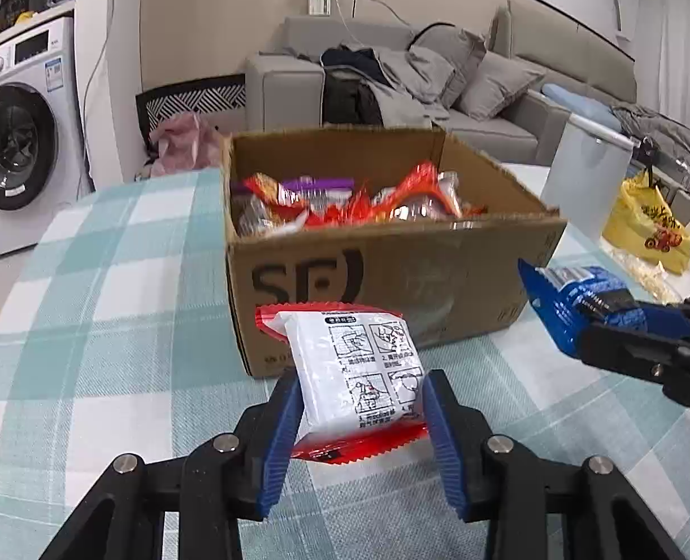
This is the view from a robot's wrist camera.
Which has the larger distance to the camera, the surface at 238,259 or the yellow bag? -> The yellow bag.
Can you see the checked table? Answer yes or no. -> Yes.
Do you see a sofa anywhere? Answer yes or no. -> Yes.
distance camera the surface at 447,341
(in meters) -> About 0.279m.
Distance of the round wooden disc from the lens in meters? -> This photo doesn't show any round wooden disc.
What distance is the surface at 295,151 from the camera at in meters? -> About 0.323m.
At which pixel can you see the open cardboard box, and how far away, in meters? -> 390,272, 0.204m
